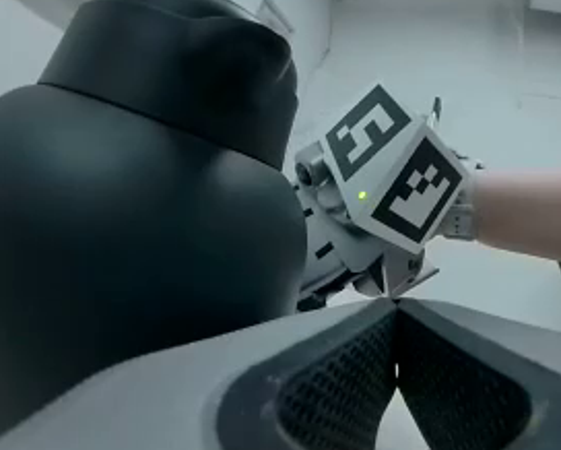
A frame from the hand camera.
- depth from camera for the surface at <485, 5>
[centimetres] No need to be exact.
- Depth: 184 centimetres.
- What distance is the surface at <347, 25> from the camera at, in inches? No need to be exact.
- 99 inches or so.
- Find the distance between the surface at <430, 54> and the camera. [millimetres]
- Roughly 2114 millimetres from the viewpoint.
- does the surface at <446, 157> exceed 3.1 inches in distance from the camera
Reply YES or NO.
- YES
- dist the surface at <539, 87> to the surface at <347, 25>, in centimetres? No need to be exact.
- roughly 186 centimetres
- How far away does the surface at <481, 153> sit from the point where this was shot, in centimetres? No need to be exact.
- Around 191 centimetres.
